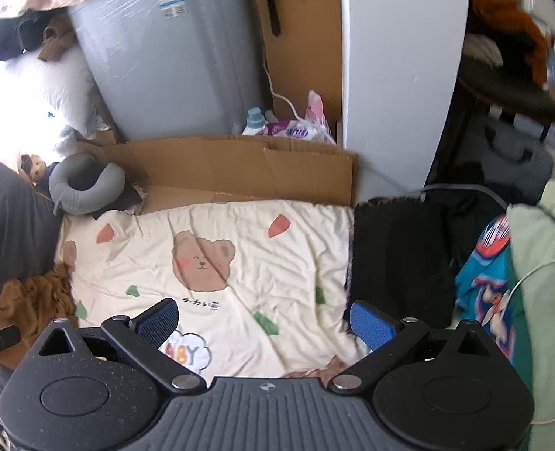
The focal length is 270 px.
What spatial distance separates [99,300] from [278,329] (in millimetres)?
527

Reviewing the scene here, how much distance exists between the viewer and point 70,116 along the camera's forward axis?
2.132 ft

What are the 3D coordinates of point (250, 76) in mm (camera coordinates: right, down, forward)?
(-83, -478, 783)

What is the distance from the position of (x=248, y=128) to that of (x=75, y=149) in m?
0.690

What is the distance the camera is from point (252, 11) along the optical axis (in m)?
0.658

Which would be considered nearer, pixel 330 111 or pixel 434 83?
pixel 434 83

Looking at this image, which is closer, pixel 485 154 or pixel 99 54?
pixel 99 54

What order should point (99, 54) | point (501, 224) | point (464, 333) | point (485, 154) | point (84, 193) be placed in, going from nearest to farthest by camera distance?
point (464, 333), point (501, 224), point (99, 54), point (485, 154), point (84, 193)

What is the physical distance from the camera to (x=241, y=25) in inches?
25.03

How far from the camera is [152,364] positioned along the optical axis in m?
0.060

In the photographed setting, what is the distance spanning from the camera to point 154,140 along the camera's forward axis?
0.795 m

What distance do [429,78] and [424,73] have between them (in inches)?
0.64

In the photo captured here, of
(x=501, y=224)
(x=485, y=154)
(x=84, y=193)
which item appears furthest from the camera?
(x=84, y=193)

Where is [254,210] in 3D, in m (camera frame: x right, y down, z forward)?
(-0.068, -0.045, 0.825)

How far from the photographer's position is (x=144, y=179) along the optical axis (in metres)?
0.975

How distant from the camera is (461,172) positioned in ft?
2.399

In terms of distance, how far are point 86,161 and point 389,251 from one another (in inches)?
42.11

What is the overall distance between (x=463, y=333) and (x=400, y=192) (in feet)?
2.430

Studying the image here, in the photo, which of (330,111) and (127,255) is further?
(330,111)

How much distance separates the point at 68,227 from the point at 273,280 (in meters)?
0.763

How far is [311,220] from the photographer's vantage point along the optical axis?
760 mm

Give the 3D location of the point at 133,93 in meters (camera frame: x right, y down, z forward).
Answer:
(-0.439, -0.410, 0.686)

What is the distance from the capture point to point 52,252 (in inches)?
28.26
